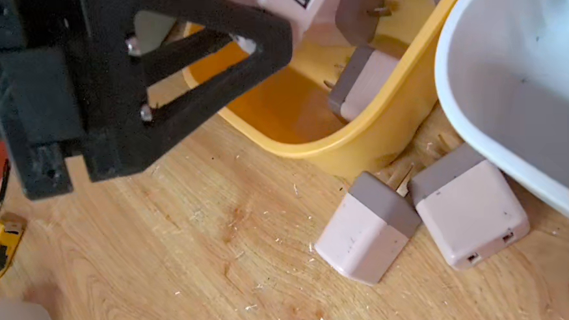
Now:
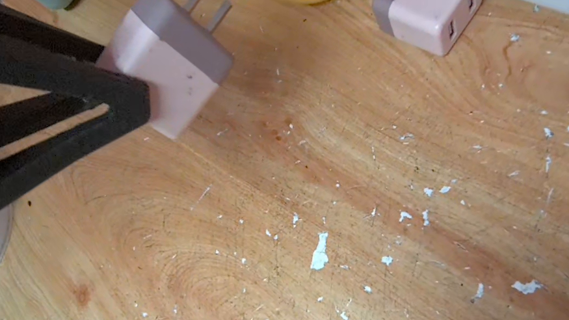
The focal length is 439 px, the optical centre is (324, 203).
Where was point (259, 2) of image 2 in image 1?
hidden
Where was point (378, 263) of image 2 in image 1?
out of view
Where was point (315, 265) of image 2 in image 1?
out of view
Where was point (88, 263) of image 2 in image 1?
out of view
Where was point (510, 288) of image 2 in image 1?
out of view
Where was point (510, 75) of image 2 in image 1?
out of view
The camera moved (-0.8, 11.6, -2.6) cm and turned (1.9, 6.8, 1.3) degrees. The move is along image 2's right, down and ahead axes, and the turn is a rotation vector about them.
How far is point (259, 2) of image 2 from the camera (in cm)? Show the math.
Match in image 1: hidden, so can't triangulate
Depth ≈ 31.9 cm
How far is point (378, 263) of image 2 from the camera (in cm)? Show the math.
Match in image 1: out of view, so can't triangulate
Depth ≈ 22.4 cm
